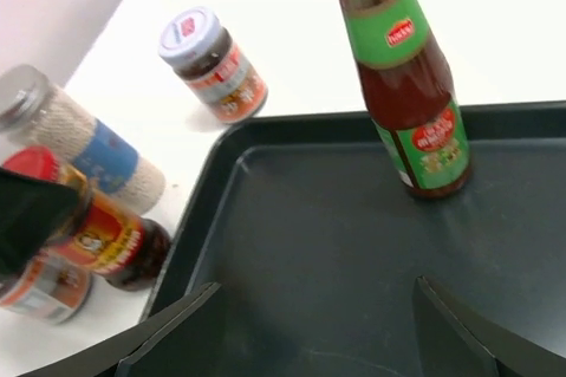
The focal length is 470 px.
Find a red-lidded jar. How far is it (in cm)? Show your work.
Pixel: (104, 239)
Endpoints: (57, 254), (99, 192)
Size in pixels = √((99 - 57)² + (254 - 192)²) = 75 px
Actual size ≈ 5.4 cm
Depth = focal length × actual size / size in pixels = 470 × 5.4 / 75 = 33.8 cm
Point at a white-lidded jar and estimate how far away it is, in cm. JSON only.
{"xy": [23, 108], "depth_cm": 34.0}
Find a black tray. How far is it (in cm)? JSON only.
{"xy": [301, 220], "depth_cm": 37.5}
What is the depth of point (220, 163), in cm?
42.2
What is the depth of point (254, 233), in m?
0.388
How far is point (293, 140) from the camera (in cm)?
41.2
